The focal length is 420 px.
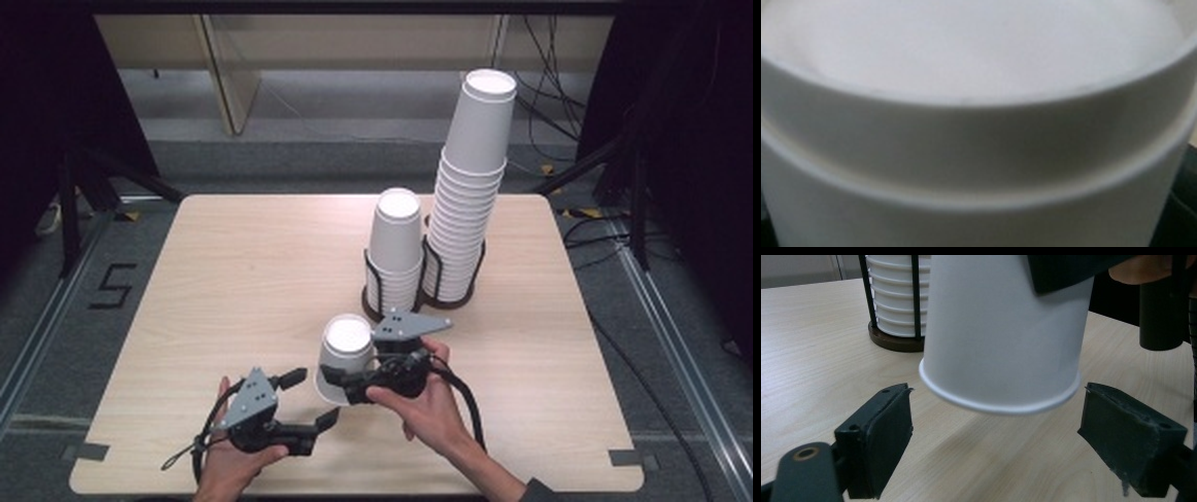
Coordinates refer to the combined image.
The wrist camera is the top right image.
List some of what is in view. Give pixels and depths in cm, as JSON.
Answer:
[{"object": "cup", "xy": [971, 121], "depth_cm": 4.2}]

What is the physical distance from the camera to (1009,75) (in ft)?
0.209

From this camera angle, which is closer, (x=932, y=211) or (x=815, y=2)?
(x=932, y=211)

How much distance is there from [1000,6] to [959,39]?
0.038 feet

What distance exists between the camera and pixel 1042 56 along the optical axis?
67mm

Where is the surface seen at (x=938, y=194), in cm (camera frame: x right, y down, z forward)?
(-0.5, 0.8, 4.7)

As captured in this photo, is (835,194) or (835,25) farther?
(835,25)

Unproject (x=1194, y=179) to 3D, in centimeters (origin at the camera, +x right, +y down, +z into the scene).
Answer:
(3.6, 1.0, 7.9)

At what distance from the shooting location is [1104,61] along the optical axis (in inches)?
2.62

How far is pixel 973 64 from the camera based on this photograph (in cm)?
6.5

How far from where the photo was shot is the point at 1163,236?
8.5 cm

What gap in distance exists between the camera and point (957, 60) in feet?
0.213

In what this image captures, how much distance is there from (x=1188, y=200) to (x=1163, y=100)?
0.036m

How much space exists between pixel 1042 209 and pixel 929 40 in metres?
0.033

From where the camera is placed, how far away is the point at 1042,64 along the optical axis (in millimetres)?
66

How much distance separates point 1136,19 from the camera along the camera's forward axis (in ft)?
0.241
